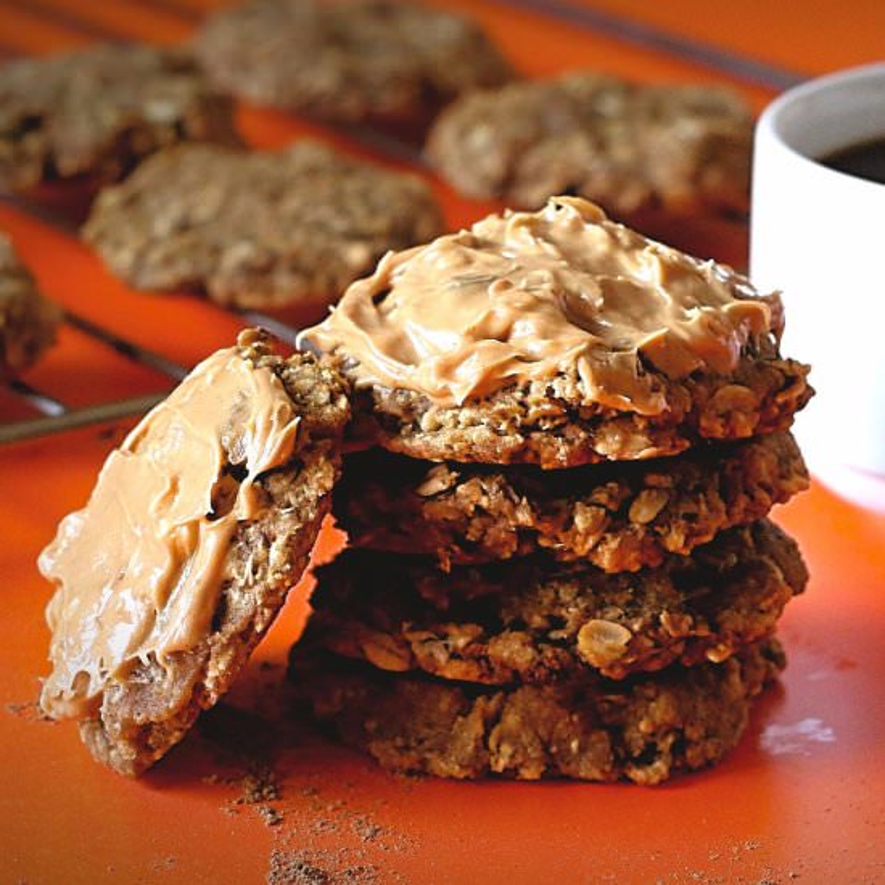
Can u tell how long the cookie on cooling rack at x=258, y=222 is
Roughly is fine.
approx. 77 millimetres

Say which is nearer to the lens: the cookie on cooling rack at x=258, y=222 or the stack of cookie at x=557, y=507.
the stack of cookie

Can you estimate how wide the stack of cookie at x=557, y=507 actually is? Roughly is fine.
approx. 83 millimetres

